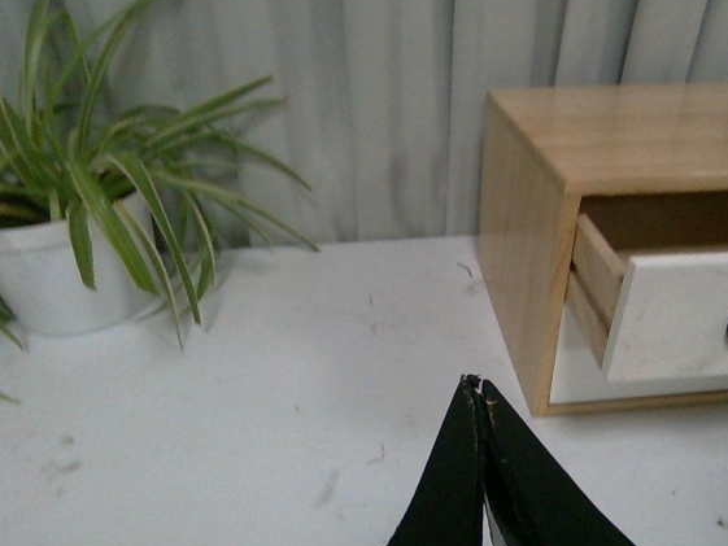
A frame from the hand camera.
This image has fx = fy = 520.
Query: Work out how far the gripper fingertips are from the potted plant seen at (77, 235). (Unit: inches)
Result: 14.9in
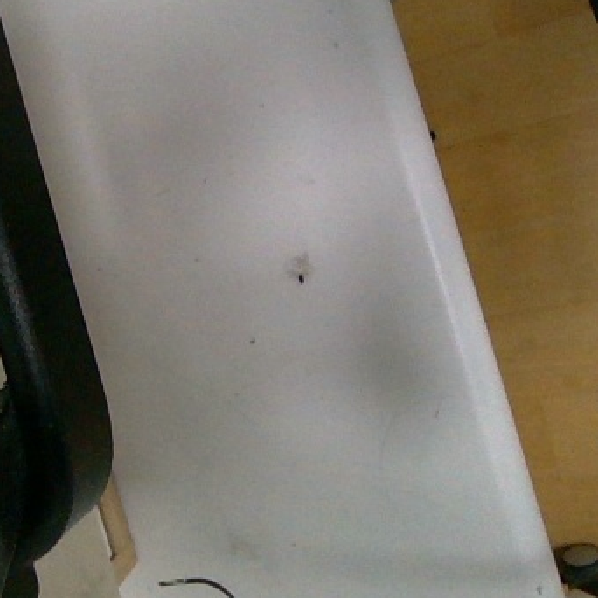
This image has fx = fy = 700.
Query: Work out how far the gripper fingertips are from the handle seen at (14, 235). (Unit: inches)
Result: 1.7in
